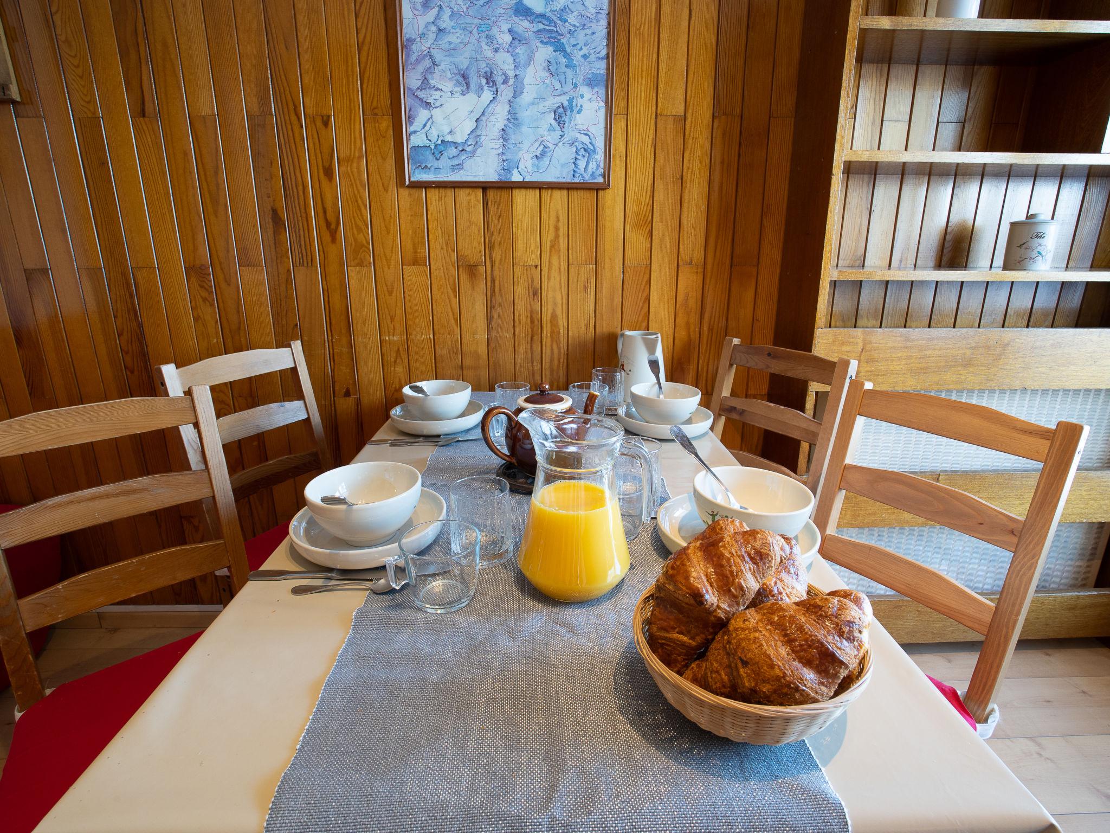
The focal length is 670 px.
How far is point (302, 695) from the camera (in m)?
0.631
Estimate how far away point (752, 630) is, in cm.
54.0
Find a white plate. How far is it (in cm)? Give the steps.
Pixel: (691, 525)
Opposite edges: (658, 518), (818, 544)
Apparent size = sqrt((818 - 658)^2 + (544 - 518)^2) = 162 px
Actual size: about 20.8 cm
Depth = focal length * actual size / apparent size = 670 * 20.8 / 162 = 86.0 cm
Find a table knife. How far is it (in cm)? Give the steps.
Pixel: (316, 574)
Opposite edges: (246, 576), (383, 573)
Apparent size = sqrt((383 - 246)^2 + (576 - 573)^2) = 137 px
Actual size: about 16.5 cm
Depth = focal length * actual size / apparent size = 670 * 16.5 / 137 = 80.7 cm
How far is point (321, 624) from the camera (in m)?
0.726
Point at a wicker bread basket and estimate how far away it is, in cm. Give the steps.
Pixel: (736, 711)
Opposite edges: (636, 649), (827, 724)
Apparent size = sqrt((827 - 636)^2 + (724 - 649)^2) = 205 px
Actual size: about 16.3 cm
Depth = focal length * actual size / apparent size = 670 * 16.3 / 205 = 53.3 cm
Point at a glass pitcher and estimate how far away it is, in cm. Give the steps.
Pixel: (577, 505)
Opposite edges: (573, 601), (580, 414)
Apparent size = sqrt((580 - 573)^2 + (601 - 414)^2) = 187 px
Actual size: about 20.4 cm
Depth = focal length * actual size / apparent size = 670 * 20.4 / 187 = 73.1 cm
